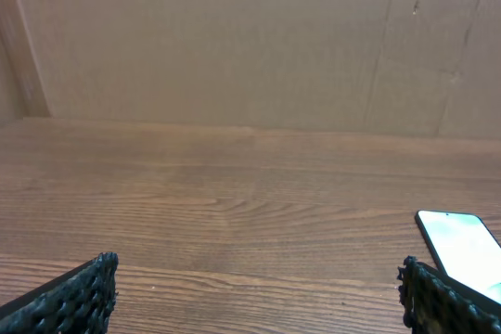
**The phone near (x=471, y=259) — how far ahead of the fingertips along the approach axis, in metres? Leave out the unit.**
0.168

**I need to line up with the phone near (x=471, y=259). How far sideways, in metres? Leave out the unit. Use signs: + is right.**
+0.220

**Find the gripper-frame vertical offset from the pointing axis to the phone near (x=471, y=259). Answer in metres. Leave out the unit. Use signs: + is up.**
-0.151

